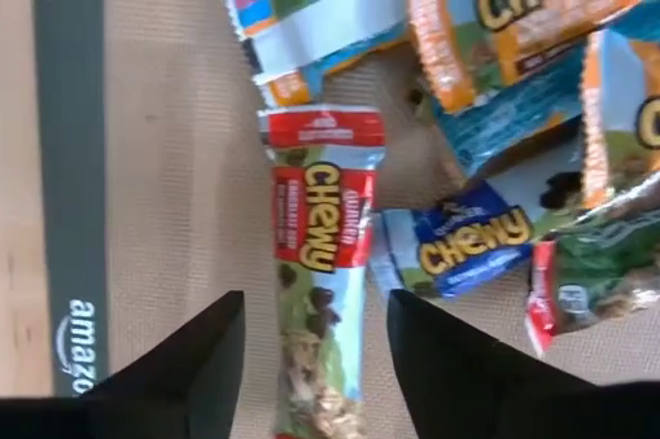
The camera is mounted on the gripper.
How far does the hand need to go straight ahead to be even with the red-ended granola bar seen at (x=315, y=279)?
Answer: 0.018 meters
